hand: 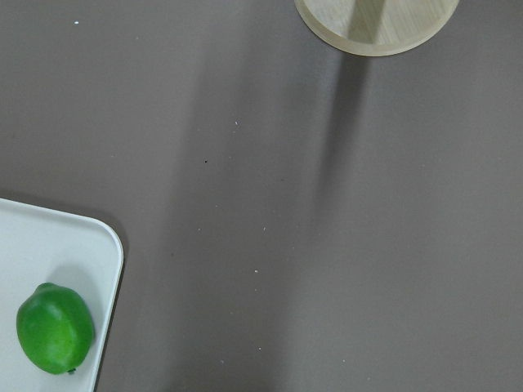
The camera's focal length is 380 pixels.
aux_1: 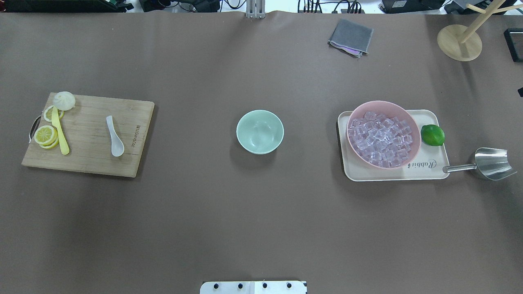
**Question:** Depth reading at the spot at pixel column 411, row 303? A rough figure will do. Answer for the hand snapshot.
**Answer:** Around 31 centimeters.

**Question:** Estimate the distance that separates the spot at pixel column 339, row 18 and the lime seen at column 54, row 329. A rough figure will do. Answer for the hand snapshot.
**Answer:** ~34 centimeters

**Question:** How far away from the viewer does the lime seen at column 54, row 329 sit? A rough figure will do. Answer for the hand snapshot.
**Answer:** 29 centimeters or so.

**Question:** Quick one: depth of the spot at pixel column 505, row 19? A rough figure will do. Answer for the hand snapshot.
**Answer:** Somewhere near 32 centimeters.

